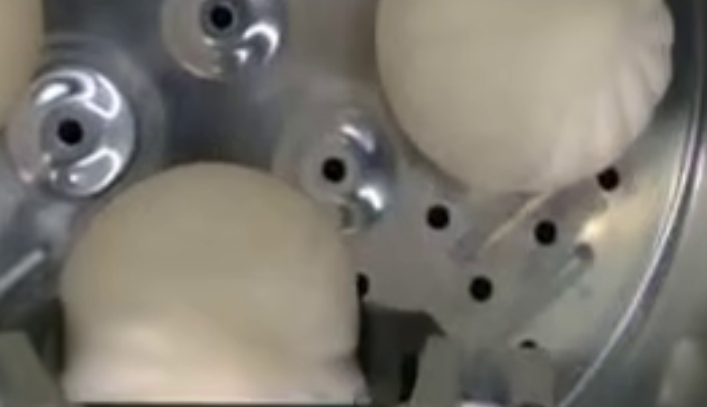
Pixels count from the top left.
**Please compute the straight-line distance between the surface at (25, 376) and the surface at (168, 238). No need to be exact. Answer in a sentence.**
My estimate is 67 mm.

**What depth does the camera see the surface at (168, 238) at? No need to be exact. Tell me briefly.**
Somewhere near 223 mm.

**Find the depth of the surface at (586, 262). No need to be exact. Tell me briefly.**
270 mm, roughly.

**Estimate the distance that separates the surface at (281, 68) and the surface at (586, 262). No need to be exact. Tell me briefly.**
About 101 mm, straight-line.

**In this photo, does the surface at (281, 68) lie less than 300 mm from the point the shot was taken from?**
Yes.

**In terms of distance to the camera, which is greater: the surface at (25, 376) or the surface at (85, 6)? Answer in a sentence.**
The surface at (85, 6) lies farther out.

